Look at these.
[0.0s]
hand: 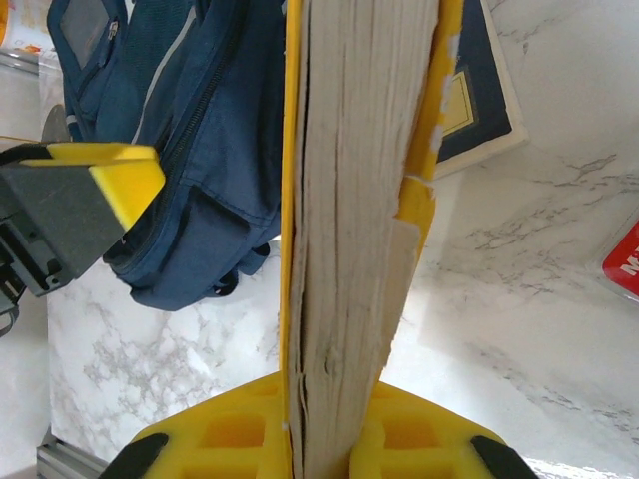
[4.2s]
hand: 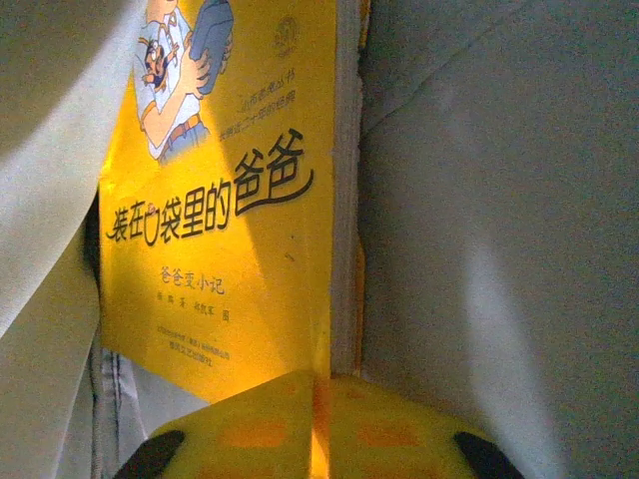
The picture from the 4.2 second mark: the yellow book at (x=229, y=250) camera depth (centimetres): 11.7
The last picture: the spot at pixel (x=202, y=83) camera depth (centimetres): 12.5
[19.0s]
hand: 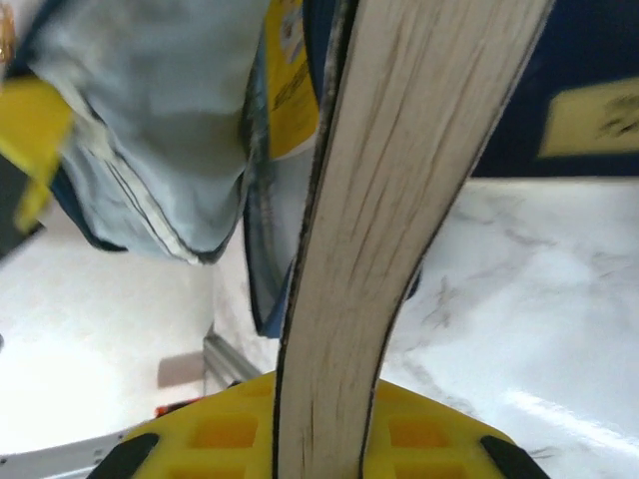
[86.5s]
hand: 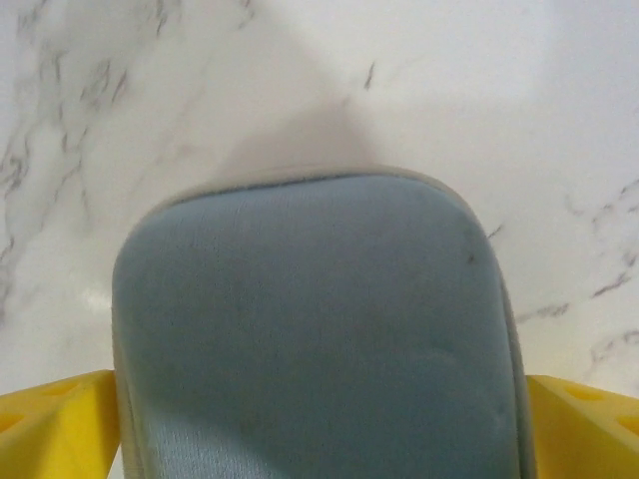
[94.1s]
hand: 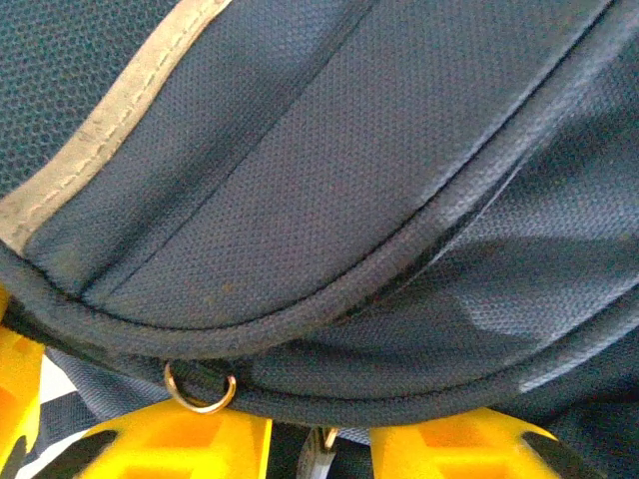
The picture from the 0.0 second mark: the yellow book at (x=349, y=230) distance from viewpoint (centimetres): 5.9
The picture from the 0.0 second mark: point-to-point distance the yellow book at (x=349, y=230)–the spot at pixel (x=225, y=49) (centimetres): 20.5
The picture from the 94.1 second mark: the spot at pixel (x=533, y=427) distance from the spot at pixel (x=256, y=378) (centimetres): 4.8
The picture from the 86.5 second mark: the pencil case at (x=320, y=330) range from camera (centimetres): 7.6
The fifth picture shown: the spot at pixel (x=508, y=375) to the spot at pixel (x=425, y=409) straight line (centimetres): 1.7
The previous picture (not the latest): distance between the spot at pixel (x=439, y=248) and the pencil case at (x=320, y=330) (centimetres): 2.8
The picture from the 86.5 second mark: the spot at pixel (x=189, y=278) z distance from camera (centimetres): 7.7
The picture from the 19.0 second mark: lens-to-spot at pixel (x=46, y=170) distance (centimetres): 15.6
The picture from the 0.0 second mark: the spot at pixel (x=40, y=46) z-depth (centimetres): 55.4
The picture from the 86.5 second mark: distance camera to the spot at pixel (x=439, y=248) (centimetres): 7.7
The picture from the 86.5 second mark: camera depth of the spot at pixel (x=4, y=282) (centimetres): 11.8
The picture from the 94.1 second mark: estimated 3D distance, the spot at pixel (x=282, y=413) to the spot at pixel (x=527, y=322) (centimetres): 4.7
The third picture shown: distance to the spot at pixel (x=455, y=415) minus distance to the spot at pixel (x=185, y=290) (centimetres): -74.5
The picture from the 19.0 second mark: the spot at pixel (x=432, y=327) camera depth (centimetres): 28.1
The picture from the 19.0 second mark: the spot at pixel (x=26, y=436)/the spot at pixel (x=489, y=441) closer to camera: spot at pixel (x=489, y=441)
